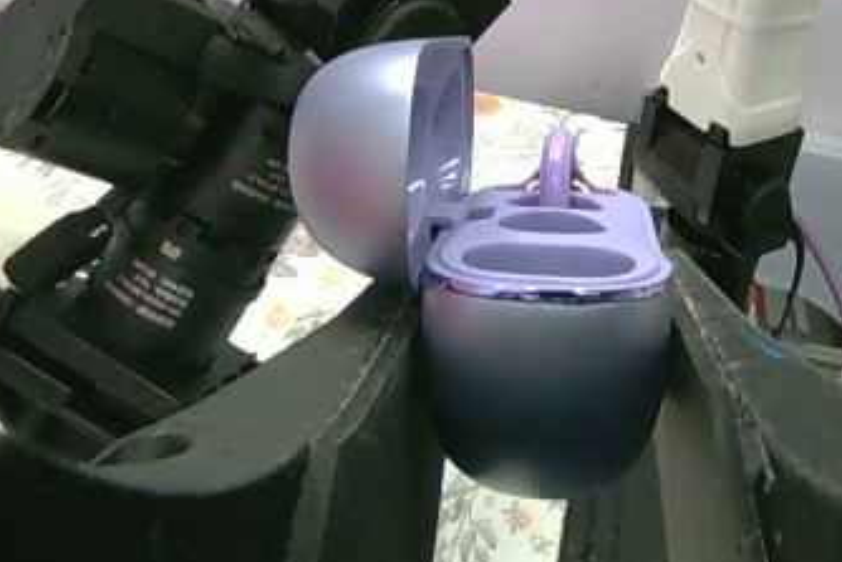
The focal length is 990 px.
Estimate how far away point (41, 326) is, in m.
0.34
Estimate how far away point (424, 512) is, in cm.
11.9
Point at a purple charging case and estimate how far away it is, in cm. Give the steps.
Position in the image: (543, 275)
Edges: (371, 46), (629, 464)
Apparent size = √((629 − 371)² + (464 − 46)²) = 491 px
Actual size ≈ 5.2 cm
Distance = focal length × actual size / apparent size = 990 × 5.2 / 491 = 10.5 cm
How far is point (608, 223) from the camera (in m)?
0.12
